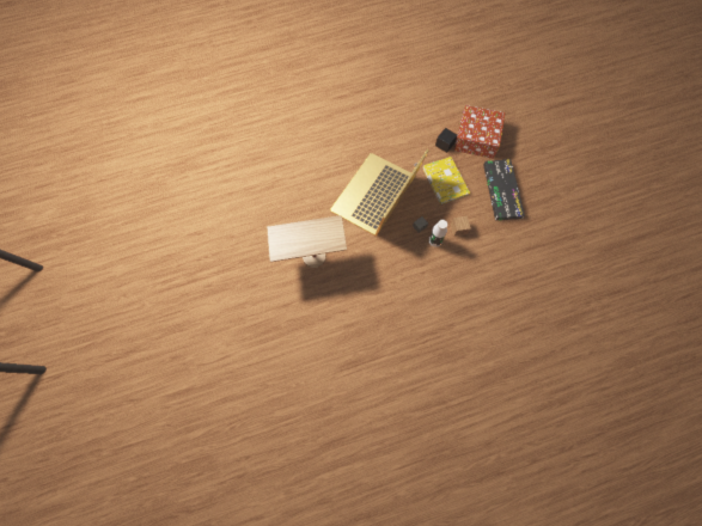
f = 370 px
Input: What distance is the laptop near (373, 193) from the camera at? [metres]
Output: 1.4
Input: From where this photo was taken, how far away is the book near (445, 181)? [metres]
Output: 1.4
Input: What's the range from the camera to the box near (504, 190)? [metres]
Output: 1.4
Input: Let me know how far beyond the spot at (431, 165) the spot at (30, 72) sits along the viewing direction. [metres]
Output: 0.3
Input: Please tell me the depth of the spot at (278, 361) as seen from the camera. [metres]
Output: 1.3
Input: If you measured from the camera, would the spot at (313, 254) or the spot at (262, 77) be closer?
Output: spot at (313, 254)
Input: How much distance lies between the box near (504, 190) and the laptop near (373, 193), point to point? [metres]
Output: 0.5
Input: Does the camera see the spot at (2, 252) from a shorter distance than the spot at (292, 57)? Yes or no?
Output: Yes
